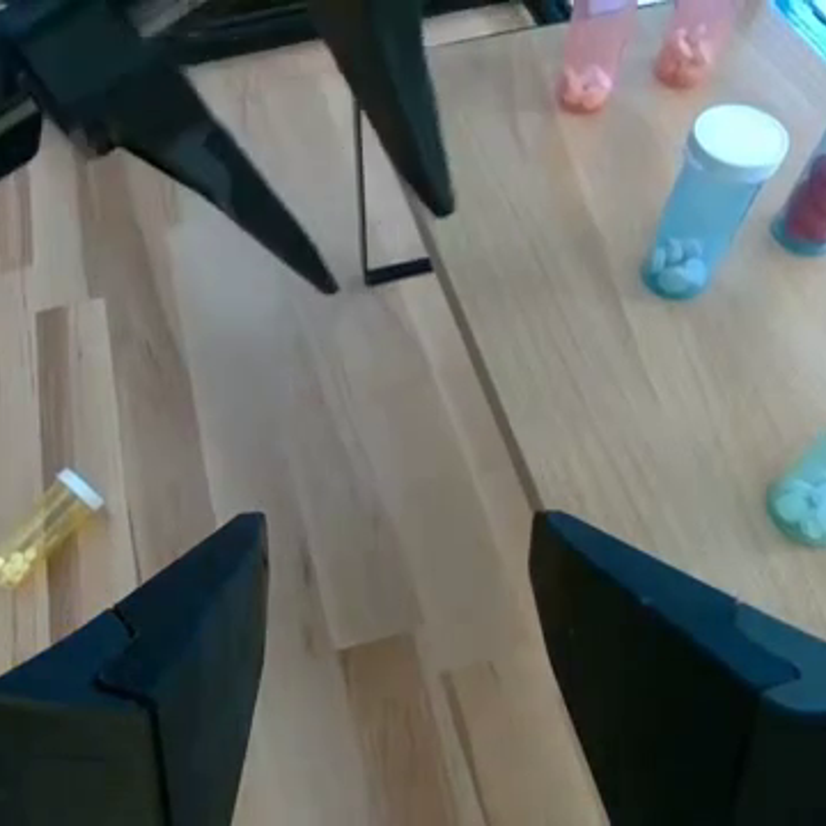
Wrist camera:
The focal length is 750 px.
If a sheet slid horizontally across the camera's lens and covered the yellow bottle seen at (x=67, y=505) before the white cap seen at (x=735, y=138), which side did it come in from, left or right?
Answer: left
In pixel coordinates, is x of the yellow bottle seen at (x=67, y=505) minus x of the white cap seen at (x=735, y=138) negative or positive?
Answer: negative
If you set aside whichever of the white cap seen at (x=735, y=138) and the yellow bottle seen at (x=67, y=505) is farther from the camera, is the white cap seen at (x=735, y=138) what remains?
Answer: yes
